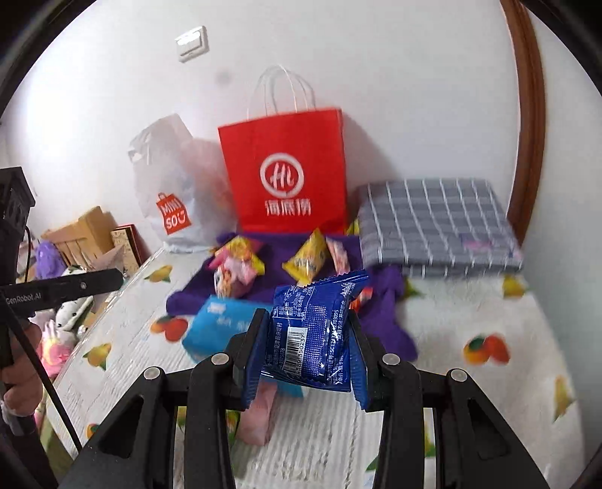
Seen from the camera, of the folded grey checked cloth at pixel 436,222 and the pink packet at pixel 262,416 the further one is the folded grey checked cloth.
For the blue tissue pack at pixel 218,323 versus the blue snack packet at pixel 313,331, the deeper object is the blue tissue pack.
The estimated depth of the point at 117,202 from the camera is 66.8 centimeters.
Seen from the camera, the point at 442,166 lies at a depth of 43.2 centimeters.
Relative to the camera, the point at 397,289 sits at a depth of 30.1 centimeters.
